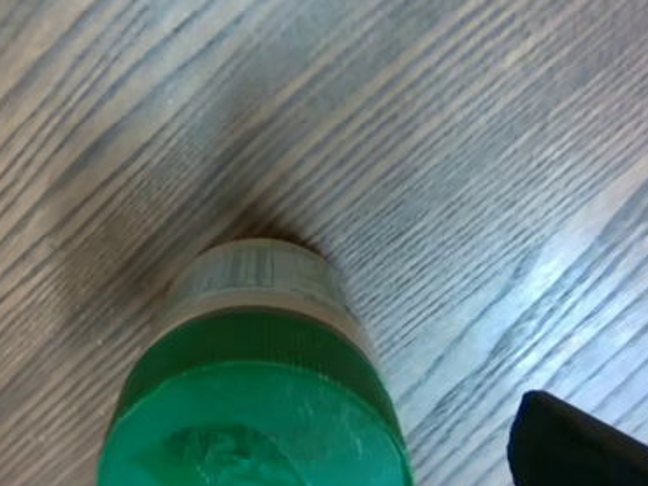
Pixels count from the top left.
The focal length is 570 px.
From where this photo was taken, how far away is the point at column 36, row 81? Use meters. Roughly is fine. Format: JSON
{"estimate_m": 0.17}
The point at column 53, row 320 — depth? Use meters. Roughly is fine. Format: JSON
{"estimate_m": 0.19}
What is the depth value of the point at column 188, row 232? Use meters. Roughly is fine. Format: JSON
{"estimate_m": 0.18}
